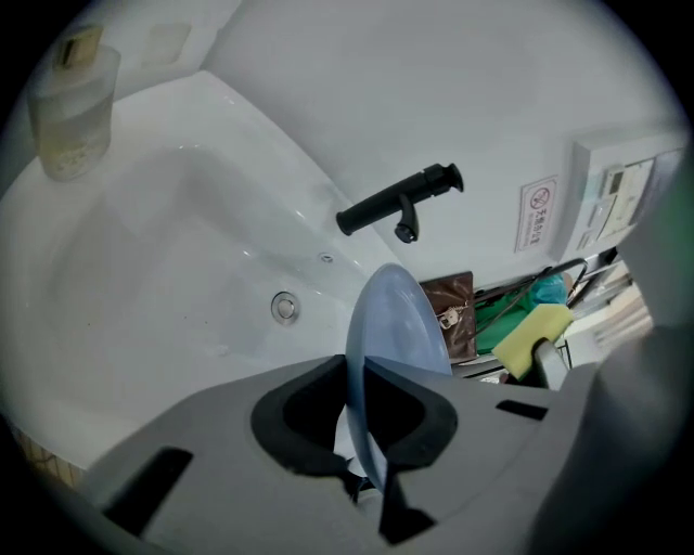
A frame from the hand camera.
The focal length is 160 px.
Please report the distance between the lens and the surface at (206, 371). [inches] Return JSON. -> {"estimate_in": 6.2}
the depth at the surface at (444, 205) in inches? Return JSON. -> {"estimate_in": 12.6}
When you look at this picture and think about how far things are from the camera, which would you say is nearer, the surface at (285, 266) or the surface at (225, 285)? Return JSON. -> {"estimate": "surface at (225, 285)"}
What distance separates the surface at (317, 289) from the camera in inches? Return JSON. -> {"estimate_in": 13.6}
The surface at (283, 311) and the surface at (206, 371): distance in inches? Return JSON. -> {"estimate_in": 6.1}
